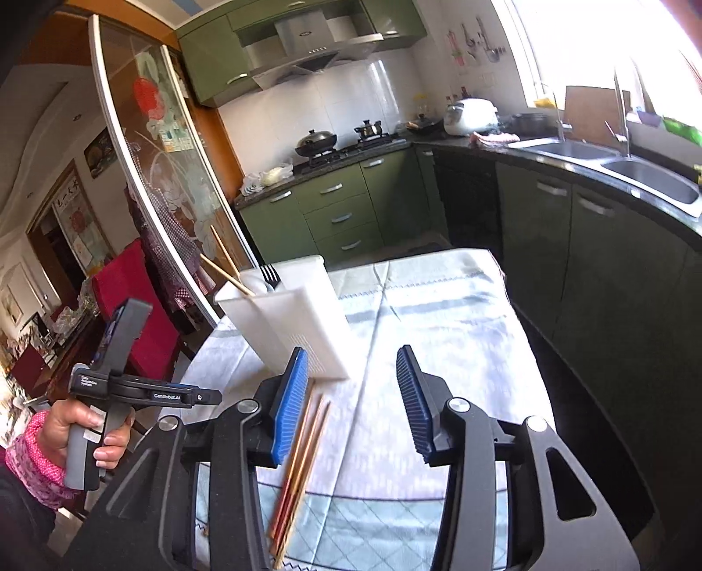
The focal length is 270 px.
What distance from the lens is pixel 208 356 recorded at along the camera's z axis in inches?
19.25

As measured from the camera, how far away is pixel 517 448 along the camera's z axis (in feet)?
0.204

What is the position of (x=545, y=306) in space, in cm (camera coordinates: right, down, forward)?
(76.8, 6.5, 85.4)

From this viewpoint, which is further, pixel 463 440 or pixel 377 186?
pixel 377 186

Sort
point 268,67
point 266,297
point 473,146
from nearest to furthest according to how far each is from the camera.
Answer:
point 266,297 → point 473,146 → point 268,67

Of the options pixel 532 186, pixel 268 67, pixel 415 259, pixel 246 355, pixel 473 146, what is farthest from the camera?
pixel 268 67

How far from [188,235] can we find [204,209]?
0.289 m

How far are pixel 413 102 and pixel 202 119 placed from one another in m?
1.698

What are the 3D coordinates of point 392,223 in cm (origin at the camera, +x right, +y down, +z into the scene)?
(31.0, -47.4, 188.5)

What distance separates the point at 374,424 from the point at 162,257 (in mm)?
1264

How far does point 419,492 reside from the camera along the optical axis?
0.648 feet

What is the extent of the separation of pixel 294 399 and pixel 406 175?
1.841 m

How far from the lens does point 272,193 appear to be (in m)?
1.646

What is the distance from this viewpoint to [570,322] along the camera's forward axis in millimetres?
705

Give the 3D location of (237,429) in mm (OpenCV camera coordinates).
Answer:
(-33, 41, 68)

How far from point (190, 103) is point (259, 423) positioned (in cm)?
205.6

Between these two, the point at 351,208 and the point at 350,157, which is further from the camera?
the point at 351,208

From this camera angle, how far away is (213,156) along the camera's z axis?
1513mm

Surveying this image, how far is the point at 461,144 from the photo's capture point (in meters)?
1.063

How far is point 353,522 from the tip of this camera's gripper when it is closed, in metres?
0.195

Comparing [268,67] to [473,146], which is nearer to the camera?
[473,146]

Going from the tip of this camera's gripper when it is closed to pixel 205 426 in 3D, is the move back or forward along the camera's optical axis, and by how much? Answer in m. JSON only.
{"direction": "back", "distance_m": 0.057}

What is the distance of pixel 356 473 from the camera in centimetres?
23.4

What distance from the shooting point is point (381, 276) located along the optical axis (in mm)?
521

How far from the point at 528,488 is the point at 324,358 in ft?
0.950

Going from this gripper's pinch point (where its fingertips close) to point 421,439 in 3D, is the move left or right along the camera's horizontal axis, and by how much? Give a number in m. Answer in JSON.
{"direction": "right", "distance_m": 0.022}

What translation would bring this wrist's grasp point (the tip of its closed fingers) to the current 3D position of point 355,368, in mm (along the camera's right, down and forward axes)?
(8, 69, 226)
